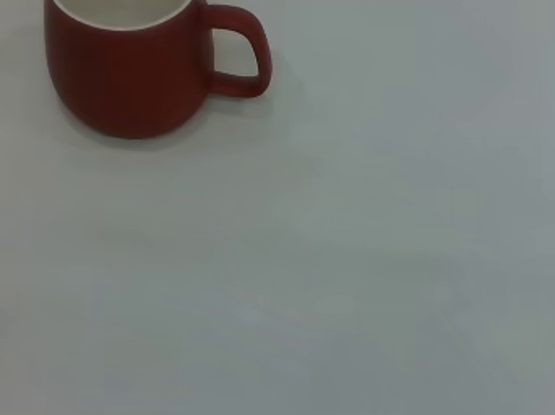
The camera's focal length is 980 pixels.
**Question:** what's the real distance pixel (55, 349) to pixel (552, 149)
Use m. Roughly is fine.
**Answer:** 0.31 metres

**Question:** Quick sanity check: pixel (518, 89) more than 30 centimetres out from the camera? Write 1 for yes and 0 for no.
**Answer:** 1

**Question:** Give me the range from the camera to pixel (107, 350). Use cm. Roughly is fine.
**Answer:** 50 centimetres

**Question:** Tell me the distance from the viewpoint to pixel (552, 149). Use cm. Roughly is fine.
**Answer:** 59 centimetres

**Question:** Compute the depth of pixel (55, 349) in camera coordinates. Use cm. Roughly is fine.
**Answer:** 50 centimetres

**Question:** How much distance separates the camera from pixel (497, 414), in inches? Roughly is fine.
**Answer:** 19 inches

